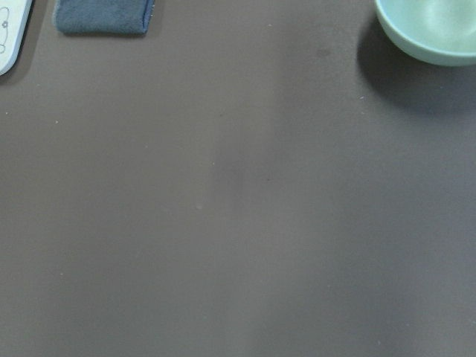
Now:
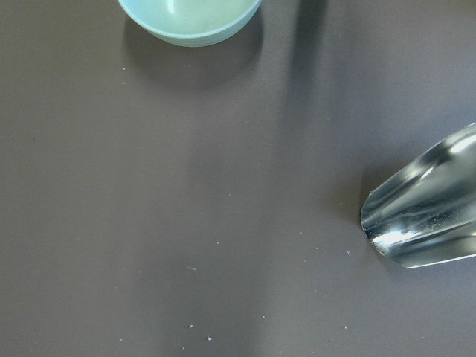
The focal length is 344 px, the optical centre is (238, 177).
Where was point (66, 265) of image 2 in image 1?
[323, 314]
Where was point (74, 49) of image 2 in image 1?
[305, 82]
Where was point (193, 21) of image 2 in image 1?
[445, 37]
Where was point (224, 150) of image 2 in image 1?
out of view
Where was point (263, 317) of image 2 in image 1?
out of view
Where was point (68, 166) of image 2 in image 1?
[313, 205]
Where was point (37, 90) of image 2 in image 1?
[269, 128]
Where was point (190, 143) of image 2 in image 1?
[457, 173]
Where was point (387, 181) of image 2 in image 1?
out of view
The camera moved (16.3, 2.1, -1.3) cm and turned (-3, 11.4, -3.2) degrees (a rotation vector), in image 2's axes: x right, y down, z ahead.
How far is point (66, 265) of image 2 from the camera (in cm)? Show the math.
Same point in image 1: (323, 314)
Lens distortion: small
Corrected for the turn = (323, 314) rotated by (3, -11.4, 3.2) degrees = (245, 293)
Shift in x = 245 - 66 = 179 px
Pixels from centre = 245 - 238 = 7 px
Depth = (focal length * move right - pixels from centre * move ahead) / shift = (344 * 16.3 - 7 * (-1.3)) / 179 = (5607.2 - (-9.1)) / 179 = 5616.3 / 179 = 31.4 cm
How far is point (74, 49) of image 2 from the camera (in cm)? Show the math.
Same point in image 1: (305, 82)
Lens distortion: small
Corrected for the turn = (305, 82) rotated by (3, -11.4, 3.2) degrees = (242, 66)
Shift in x = 242 - 74 = 168 px
Pixels from centre = 242 - 238 = 4 px
Depth = (focal length * move right - pixels from centre * move ahead) / shift = (344 * 16.3 - 4 * (-1.3)) / 168 = (5607.2 - (-5.2)) / 168 = 5612.4 / 168 = 33.4 cm
